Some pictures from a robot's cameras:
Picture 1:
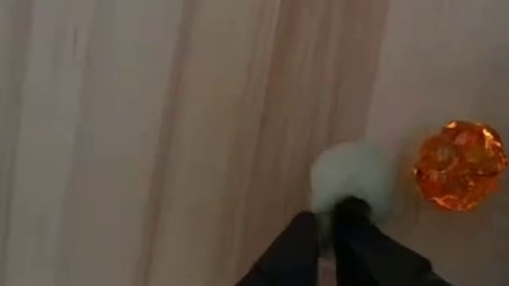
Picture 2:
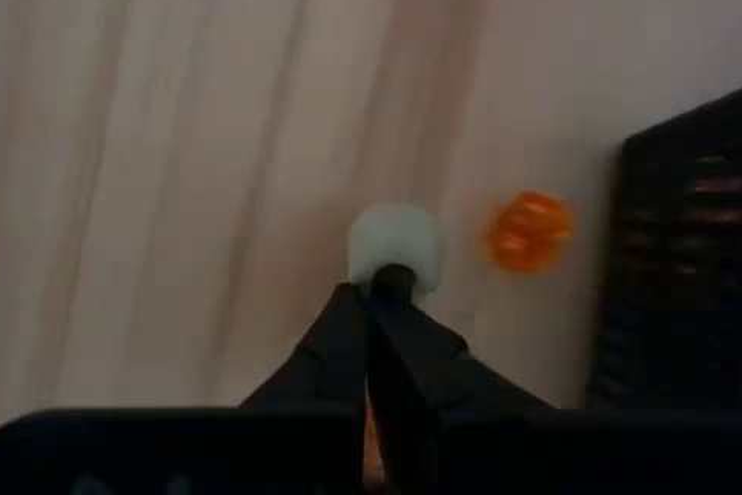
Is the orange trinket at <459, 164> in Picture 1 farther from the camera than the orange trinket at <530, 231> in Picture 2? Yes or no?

No

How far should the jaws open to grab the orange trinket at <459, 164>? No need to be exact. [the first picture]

20 mm

